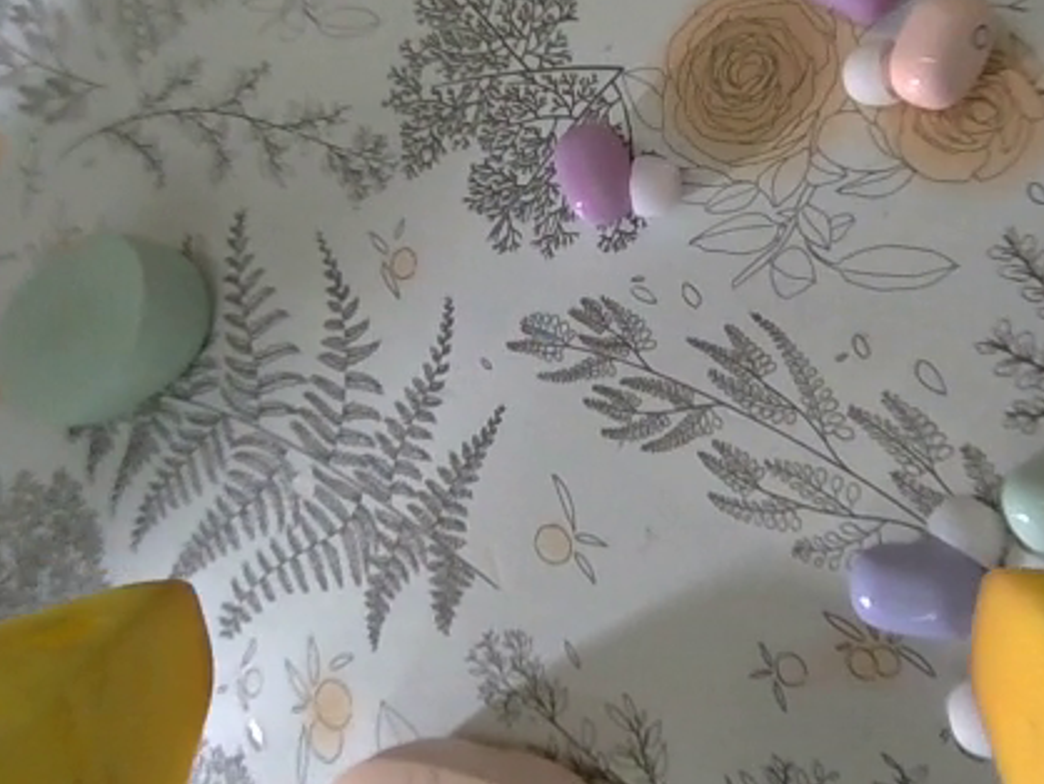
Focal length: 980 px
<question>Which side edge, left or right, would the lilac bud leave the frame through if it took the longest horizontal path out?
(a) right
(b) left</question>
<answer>b</answer>
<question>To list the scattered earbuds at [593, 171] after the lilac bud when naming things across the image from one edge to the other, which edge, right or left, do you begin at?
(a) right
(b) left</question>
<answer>a</answer>
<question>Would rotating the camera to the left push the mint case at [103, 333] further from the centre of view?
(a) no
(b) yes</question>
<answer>a</answer>
